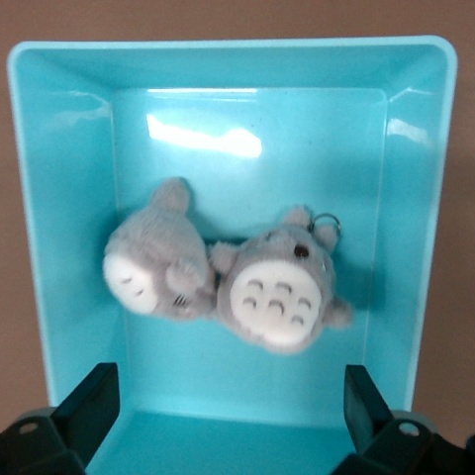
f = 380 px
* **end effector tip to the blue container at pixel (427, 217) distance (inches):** 6
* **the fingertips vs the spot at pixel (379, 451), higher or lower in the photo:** higher
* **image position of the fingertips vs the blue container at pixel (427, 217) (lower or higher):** lower
